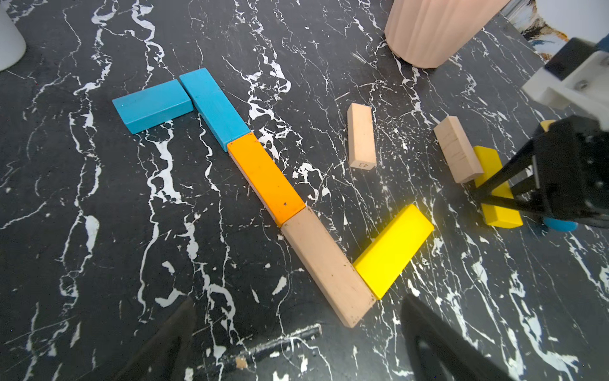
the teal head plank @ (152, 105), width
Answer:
Somewhere near 0.033 m.
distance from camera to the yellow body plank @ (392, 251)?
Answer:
Maybe 0.185 m.
